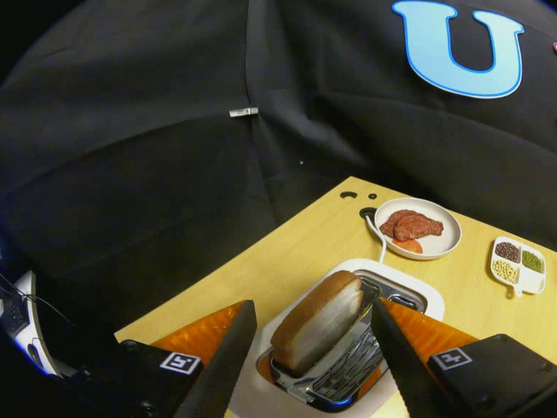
depth difference (the spot at (237, 185) farther than the spot at (259, 289)) = 44 centimeters
the spot at (282, 164) depth from viewpoint = 89 centimeters
the spot at (259, 289) ↔ the spot at (127, 147) distance = 53 centimeters
the spot at (515, 258) depth estimate = 31 centimeters
extra depth of the spot at (127, 147) over the spot at (455, 301) = 23 centimeters
the spot at (114, 172) camera depth = 52 centimeters
straight-line distance the spot at (114, 172) to the spot at (282, 164) = 59 centimeters
